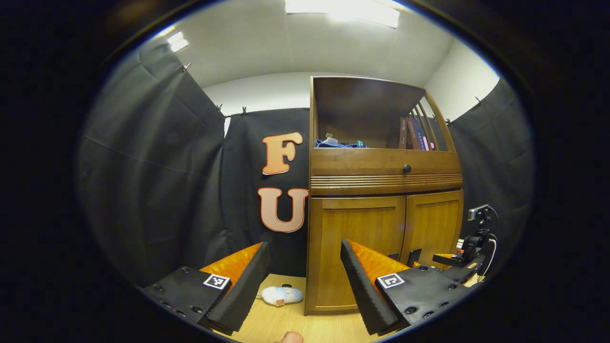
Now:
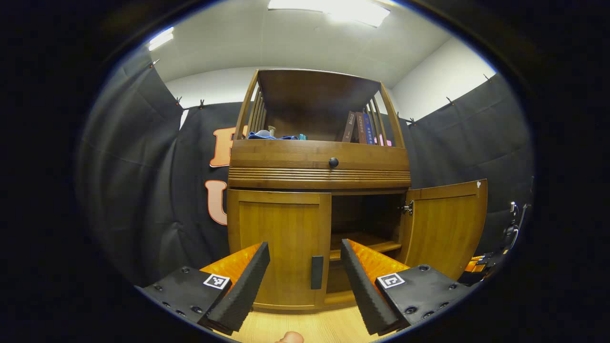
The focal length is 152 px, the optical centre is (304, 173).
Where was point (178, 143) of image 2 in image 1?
[225, 151]
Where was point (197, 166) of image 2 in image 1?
[247, 174]
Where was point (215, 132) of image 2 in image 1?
[264, 140]
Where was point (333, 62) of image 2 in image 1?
[363, 65]
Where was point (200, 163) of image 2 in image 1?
[250, 171]
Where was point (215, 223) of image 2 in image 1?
[268, 230]
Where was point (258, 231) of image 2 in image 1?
[340, 236]
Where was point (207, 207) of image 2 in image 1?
[260, 214]
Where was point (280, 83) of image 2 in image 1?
[333, 90]
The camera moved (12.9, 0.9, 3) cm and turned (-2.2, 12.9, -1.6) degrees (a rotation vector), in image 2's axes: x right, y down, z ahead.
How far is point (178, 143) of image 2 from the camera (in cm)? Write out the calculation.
In image 1: (225, 151)
Lens distortion: too large to triangulate
Depth by eye ≈ 78.9 cm
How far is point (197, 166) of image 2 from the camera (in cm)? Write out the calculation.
In image 1: (247, 174)
Lens distortion: too large to triangulate
Depth by eye ≈ 84.8 cm
